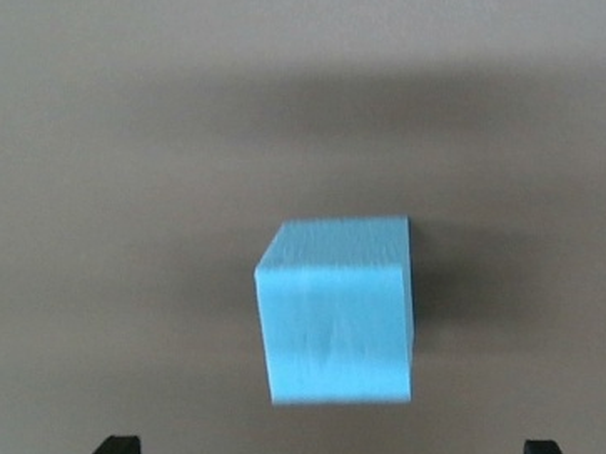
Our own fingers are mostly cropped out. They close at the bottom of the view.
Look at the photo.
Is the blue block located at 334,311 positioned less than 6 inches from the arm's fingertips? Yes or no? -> Yes.
